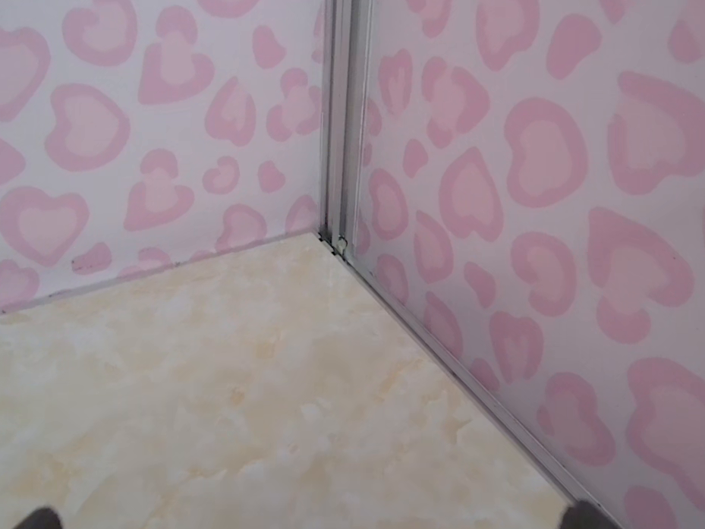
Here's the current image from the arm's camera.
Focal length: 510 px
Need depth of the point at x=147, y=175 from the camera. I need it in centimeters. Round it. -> 46 centimeters.
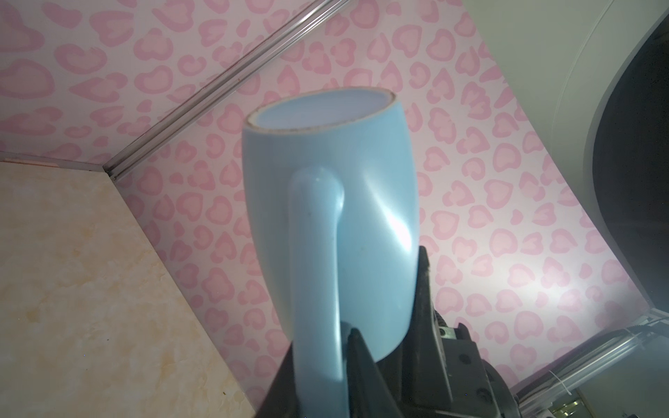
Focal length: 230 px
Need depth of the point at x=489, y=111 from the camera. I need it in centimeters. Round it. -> 58 centimeters.
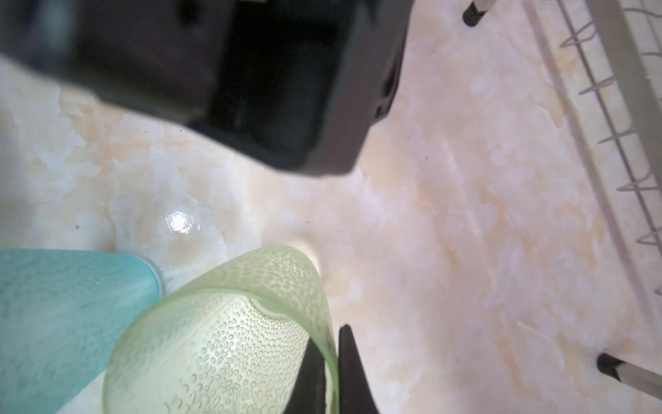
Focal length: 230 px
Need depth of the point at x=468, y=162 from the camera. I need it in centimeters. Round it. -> 20 centimeters.
